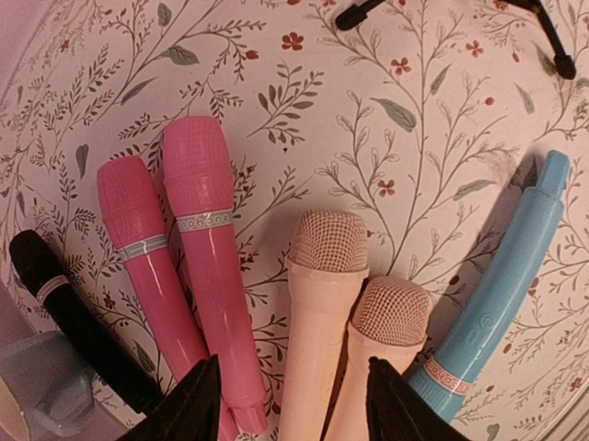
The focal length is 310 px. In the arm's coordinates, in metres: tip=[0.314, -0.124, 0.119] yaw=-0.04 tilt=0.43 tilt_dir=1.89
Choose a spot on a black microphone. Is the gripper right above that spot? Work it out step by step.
Black microphone: at (38, 265)
Going straight down, the gripper lands at: (314, 306)
Gap right in the image ≈ -0.245 m
Gap up in the image ≈ 0.003 m
Image right, in the arm's axes = (cos(yaw), sin(yaw)) = (cos(-0.04), sin(-0.04)) = (0.999, -0.040)
Image up, in the arm's axes = (-sin(yaw), cos(yaw)) = (0.040, 0.999)
Move = gap right × image right + gap up × image up = -0.245 × (0.999, -0.040) + 0.003 × (0.040, 0.999) = (-0.245, 0.013) m
Target = tip + move = (0.314, -0.124) + (-0.245, 0.013) = (0.069, -0.111) m
Length of the move = √((-0.245)² + 0.013²) = 0.245 m
Lined up (within 0.02 m)? 0.245 ≥ 0.02, so no
